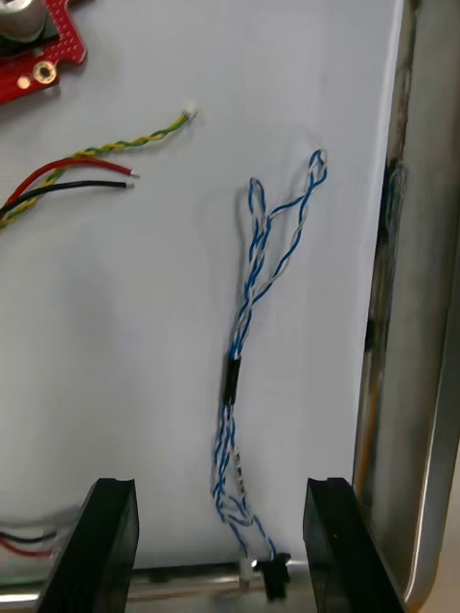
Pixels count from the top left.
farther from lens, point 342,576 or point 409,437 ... point 409,437
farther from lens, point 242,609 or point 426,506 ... point 242,609
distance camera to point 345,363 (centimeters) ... 15.4
